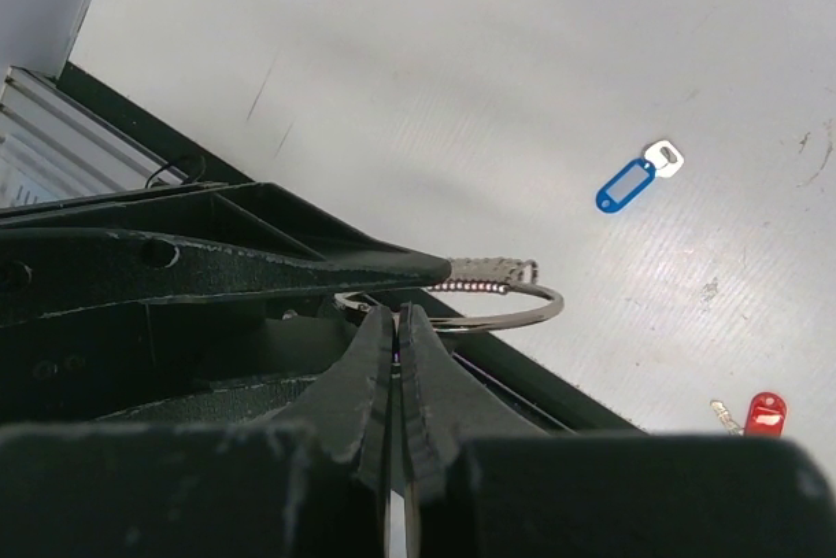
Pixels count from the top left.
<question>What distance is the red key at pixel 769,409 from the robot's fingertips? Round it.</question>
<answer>Roughly 39 cm</answer>
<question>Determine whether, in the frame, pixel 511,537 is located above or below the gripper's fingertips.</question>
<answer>Below</answer>
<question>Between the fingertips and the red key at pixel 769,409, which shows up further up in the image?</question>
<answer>The fingertips</answer>
